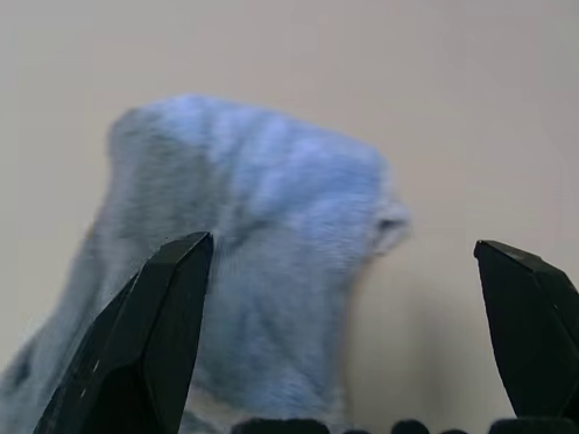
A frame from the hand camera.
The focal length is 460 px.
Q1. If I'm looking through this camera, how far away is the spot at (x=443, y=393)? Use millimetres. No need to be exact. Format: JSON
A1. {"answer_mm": 179}

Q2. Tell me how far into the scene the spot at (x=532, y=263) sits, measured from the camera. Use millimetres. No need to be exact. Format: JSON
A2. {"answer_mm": 99}

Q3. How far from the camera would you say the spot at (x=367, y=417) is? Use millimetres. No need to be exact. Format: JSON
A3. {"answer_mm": 172}

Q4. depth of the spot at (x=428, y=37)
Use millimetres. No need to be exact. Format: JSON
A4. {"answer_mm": 283}

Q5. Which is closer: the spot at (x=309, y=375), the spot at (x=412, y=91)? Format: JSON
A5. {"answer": "spot at (x=309, y=375)"}

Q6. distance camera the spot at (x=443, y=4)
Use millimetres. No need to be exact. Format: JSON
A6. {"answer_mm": 303}

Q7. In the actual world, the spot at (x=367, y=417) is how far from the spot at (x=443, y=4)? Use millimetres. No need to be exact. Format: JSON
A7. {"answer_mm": 266}

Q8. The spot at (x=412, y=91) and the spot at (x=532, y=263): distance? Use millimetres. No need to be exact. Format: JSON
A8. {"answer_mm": 180}

